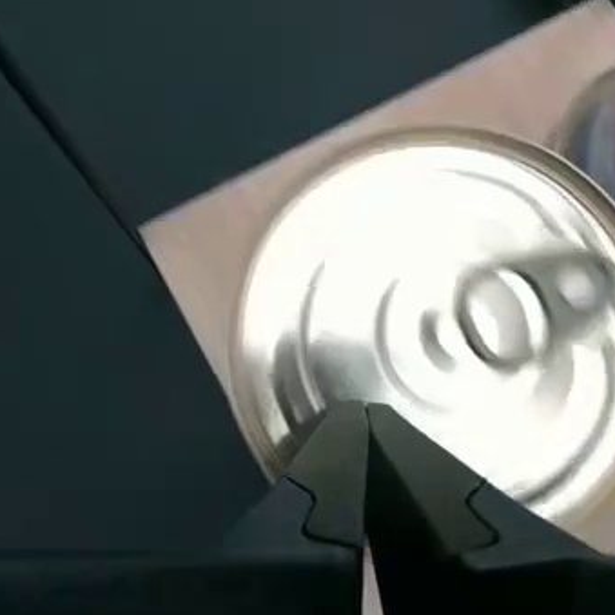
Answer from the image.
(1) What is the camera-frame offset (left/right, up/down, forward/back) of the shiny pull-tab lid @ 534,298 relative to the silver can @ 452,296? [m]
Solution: 0.016 meters right; 0.000 meters down; 0.001 meters forward
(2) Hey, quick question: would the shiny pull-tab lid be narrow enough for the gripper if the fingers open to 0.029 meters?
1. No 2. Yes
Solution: 2
